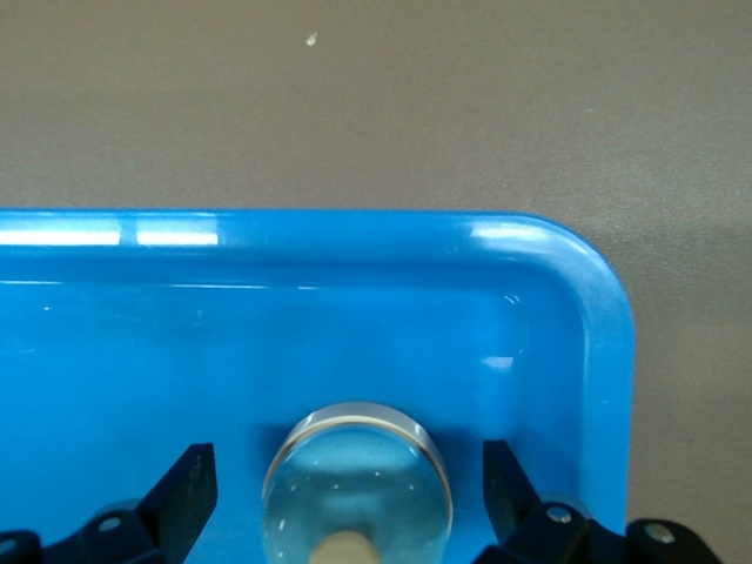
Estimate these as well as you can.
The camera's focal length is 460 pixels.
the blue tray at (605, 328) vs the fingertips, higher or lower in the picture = higher
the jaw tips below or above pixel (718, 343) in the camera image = below
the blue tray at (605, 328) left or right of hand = right
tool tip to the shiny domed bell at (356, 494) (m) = 0.035
